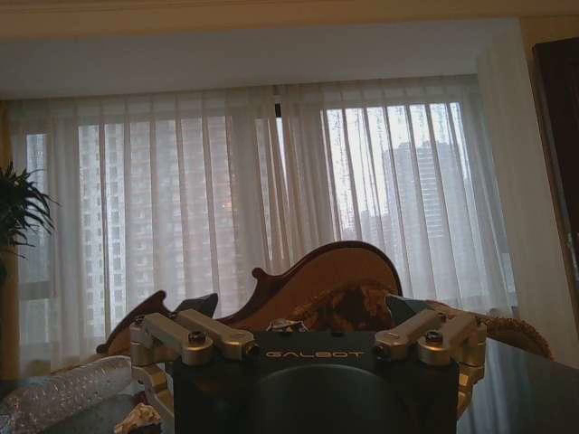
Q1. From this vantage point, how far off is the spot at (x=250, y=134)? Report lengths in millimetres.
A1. 2758

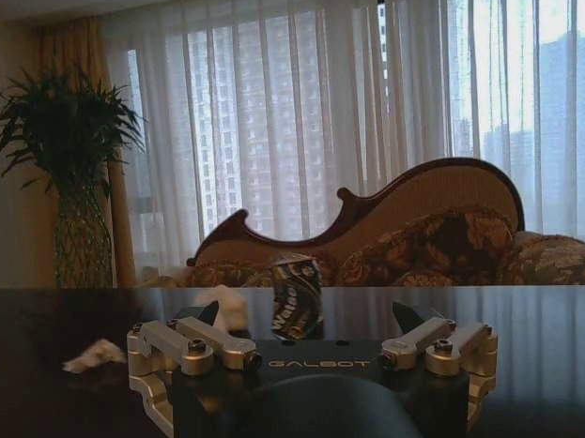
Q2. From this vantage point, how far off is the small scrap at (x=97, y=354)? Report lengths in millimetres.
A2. 386

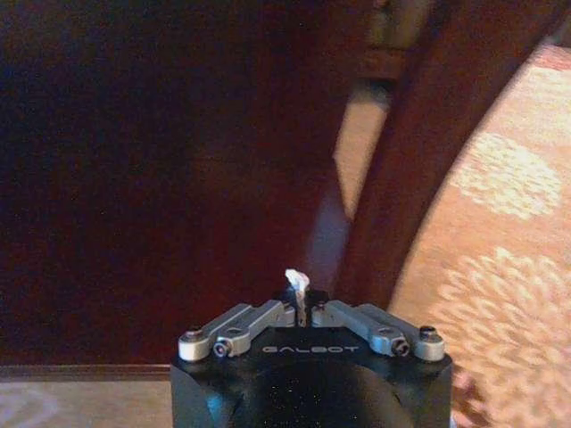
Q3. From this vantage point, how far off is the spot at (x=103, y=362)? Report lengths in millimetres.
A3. 486

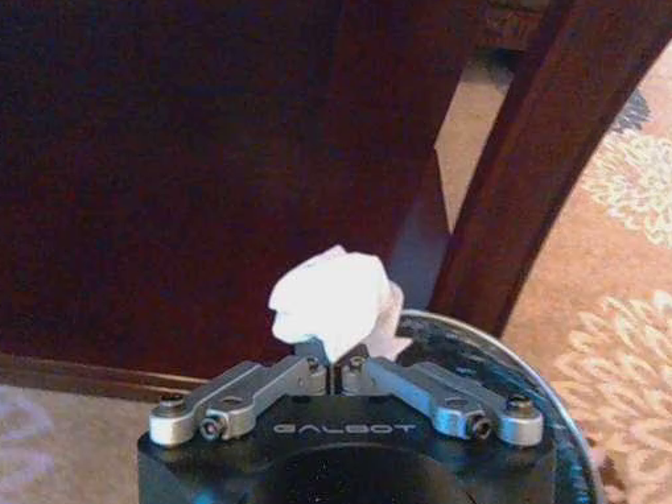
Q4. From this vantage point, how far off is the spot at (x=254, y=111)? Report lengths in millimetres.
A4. 751

